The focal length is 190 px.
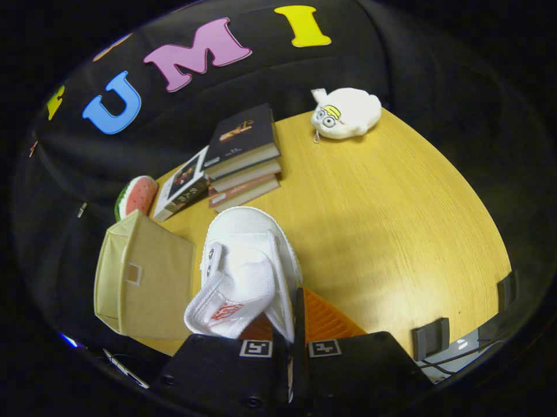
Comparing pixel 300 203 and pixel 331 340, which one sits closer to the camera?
pixel 331 340

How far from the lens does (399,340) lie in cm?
15.6

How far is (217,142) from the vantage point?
41.2 centimetres

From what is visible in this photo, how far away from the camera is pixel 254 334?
77 mm

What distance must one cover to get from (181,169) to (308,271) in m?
0.524

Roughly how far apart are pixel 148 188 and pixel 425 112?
1.267 m

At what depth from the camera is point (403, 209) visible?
0.897ft

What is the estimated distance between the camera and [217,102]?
602 millimetres

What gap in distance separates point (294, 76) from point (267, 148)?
1.671 feet

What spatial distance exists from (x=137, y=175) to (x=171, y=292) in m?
0.836

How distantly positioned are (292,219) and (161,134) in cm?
73.8

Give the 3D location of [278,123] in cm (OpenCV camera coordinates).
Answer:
(-0.3, -34.9, 61.5)

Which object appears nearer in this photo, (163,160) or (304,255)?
(304,255)

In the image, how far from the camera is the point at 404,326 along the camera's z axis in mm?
166

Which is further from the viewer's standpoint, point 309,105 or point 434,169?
point 309,105

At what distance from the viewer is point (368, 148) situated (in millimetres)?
384

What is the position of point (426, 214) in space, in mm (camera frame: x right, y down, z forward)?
(246, 9, 249)

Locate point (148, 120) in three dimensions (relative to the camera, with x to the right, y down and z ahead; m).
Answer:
(-0.556, -0.434, 0.578)

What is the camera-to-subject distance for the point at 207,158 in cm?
37.8

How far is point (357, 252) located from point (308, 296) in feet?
0.567

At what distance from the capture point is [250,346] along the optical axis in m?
0.060

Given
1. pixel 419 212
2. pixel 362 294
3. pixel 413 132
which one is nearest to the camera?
pixel 362 294

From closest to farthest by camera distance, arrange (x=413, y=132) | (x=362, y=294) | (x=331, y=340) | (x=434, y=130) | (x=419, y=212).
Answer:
1. (x=331, y=340)
2. (x=362, y=294)
3. (x=419, y=212)
4. (x=413, y=132)
5. (x=434, y=130)
